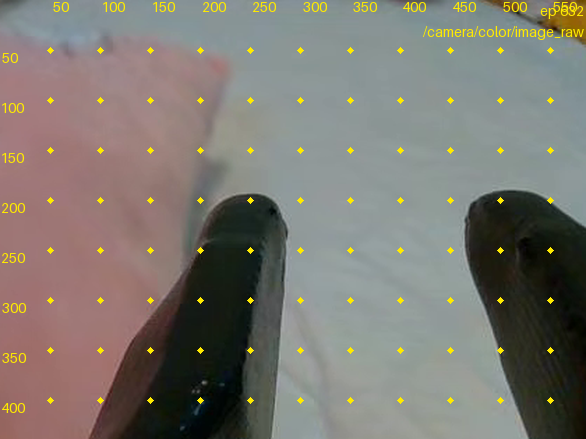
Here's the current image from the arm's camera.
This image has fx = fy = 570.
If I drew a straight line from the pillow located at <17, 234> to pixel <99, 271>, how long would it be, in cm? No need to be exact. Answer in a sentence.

As the crow flies, the pillow located at <17, 234> to pixel <99, 271> is 3 cm.

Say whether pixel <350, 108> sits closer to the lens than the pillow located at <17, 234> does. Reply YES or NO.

NO

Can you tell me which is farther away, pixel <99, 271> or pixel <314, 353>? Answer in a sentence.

In this photo, of pixel <99, 271> and pixel <314, 353>, the more distant one is pixel <314, 353>.

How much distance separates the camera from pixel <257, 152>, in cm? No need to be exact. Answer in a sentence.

Looking through the camera, pixel <257, 152> is about 48 cm away.

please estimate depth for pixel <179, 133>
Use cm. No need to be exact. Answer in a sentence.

Along the camera's viewing axis, pixel <179, 133> is 32 cm out.

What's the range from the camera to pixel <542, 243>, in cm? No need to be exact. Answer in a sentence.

Pixel <542, 243> has a depth from the camera of 8 cm.

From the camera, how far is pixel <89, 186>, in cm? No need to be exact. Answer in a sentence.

The distance from the camera to pixel <89, 186> is 26 cm.

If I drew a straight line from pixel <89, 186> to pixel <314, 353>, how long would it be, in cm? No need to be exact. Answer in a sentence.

distance from pixel <89, 186> to pixel <314, 353> is roughly 14 cm

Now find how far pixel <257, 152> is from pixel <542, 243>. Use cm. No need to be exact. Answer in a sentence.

Pixel <542, 243> and pixel <257, 152> are 42 cm apart.

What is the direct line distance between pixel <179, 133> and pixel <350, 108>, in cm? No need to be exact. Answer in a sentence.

The 3D distance between pixel <179, 133> and pixel <350, 108> comes to 30 cm.

